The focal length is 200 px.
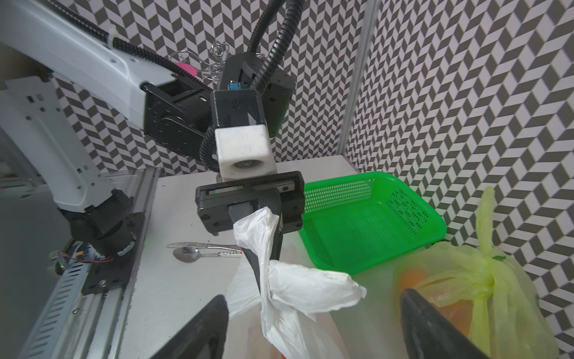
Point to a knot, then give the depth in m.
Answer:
(487,276), 0.304 m

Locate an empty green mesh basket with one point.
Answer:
[366,217]

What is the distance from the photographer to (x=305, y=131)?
0.826 meters

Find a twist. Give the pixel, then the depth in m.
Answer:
(268,281), 0.140 m

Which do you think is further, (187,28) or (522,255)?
(187,28)

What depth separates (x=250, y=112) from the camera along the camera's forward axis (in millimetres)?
125

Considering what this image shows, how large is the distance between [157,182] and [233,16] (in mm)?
515

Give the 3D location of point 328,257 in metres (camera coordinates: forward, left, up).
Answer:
(0.515, -0.070, -0.166)

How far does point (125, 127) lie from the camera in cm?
60.0

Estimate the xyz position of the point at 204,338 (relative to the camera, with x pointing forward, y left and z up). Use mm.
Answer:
(75, 36, -52)

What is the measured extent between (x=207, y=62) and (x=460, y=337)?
0.721 m

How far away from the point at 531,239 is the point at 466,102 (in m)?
0.285

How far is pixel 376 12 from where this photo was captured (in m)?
0.638

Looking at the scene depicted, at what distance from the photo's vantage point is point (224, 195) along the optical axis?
177 mm

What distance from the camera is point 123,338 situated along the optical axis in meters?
0.348

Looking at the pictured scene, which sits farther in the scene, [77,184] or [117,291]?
[117,291]

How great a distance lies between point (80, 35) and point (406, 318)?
35.8 cm

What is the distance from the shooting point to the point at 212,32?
1.805 ft

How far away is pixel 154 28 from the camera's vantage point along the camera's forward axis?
512 millimetres

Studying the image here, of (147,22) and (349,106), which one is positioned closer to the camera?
(147,22)
